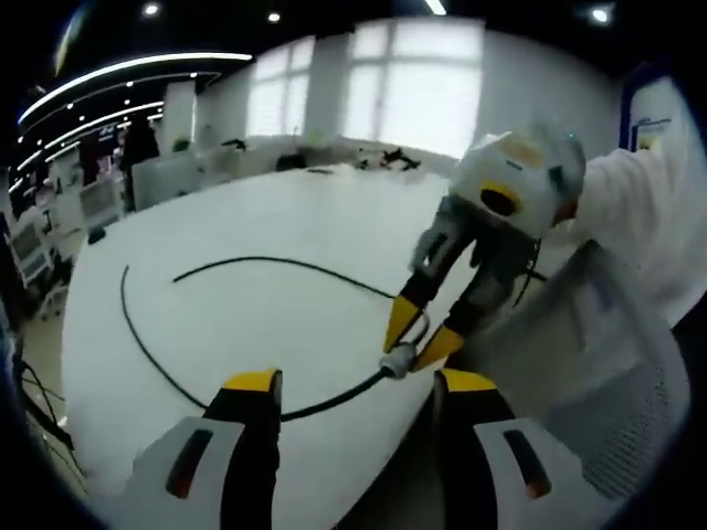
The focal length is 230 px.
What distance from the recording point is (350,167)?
1657mm

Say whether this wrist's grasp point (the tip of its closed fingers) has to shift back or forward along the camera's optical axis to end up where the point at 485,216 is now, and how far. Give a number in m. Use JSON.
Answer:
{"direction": "forward", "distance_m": 0.031}

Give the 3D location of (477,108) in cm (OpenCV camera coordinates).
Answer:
(119.9, -156.8, 170.4)

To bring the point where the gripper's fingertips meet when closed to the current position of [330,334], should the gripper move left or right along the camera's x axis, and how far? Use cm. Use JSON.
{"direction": "left", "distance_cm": 4.0}

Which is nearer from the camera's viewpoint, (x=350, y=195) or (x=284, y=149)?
(x=350, y=195)

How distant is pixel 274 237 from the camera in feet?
1.808

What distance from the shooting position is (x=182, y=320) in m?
0.287

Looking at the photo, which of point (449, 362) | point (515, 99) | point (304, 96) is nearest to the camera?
point (449, 362)

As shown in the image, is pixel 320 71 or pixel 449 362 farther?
pixel 320 71

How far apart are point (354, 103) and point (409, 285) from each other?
9.707 ft

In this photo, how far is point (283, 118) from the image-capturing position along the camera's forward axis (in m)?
2.965

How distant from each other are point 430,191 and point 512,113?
157.4 centimetres

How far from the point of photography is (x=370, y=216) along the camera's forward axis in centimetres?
73.3

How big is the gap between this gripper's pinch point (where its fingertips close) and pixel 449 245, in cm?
10.8

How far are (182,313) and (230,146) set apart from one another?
233.9cm

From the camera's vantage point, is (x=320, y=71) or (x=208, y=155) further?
(x=320, y=71)

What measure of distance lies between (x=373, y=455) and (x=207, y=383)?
0.208 meters

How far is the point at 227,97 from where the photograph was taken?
11.146 ft

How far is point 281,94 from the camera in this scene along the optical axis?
278.8 centimetres

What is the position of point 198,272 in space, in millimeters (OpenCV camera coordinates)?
(-322, 12, 395)

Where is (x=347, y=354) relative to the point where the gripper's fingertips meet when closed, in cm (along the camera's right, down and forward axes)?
(-1.6, 5.7, 17.4)

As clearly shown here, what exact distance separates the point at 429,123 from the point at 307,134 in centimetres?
172.1

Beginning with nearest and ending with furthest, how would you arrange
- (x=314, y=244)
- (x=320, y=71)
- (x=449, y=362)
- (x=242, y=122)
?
1. (x=449, y=362)
2. (x=314, y=244)
3. (x=320, y=71)
4. (x=242, y=122)

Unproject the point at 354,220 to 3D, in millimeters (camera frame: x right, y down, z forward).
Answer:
(-9, -138, 691)

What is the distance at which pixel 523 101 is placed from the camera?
54.87 inches

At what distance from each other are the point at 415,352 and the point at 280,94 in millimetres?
4010

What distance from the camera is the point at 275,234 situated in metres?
0.565
